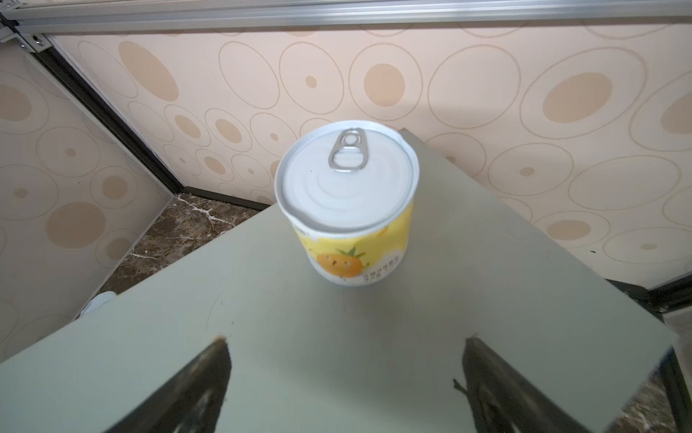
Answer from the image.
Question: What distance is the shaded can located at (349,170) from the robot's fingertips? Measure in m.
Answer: The shaded can located at (349,170) is 0.080 m away.

